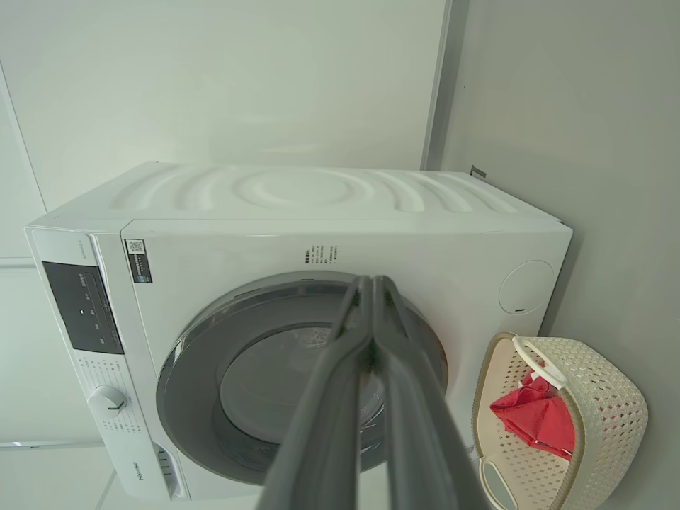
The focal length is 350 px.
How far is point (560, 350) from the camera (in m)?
0.518
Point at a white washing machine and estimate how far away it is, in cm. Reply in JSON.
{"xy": [303, 205], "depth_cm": 56.6}
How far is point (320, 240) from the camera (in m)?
0.486
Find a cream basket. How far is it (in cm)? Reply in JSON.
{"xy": [604, 418], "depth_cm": 42.7}
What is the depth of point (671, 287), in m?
0.422
